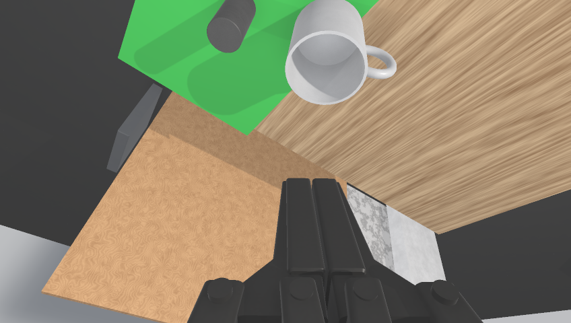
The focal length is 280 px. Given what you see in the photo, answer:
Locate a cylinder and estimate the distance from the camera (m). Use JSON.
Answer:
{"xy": [231, 24], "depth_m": 0.270}

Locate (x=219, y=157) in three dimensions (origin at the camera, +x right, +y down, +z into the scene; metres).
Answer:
(-0.186, -0.012, 0.790)

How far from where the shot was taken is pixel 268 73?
15.32 inches

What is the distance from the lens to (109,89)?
1.620 meters

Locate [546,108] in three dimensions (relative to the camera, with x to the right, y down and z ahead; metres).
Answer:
(0.351, -0.072, 0.379)

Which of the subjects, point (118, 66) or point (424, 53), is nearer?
point (424, 53)

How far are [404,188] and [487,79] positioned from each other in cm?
24.5

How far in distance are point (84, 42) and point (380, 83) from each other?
63.08 inches

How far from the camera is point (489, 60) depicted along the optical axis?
341 millimetres

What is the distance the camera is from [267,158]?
0.897 m

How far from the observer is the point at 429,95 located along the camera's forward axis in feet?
1.270

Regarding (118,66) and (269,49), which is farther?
(118,66)

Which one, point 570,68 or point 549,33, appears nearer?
point 549,33

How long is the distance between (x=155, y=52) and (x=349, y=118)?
292mm

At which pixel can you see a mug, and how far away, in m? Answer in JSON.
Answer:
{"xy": [331, 56], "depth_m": 0.355}

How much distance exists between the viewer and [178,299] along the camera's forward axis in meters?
0.558

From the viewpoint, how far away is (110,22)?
1.314 m

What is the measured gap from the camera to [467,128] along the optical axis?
42.0 cm

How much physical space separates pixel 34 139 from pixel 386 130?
101.31 inches
